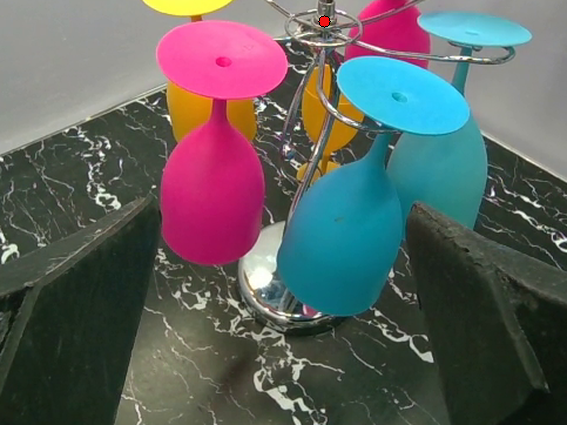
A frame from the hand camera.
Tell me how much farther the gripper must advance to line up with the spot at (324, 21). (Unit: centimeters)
19.6cm
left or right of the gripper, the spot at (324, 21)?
right
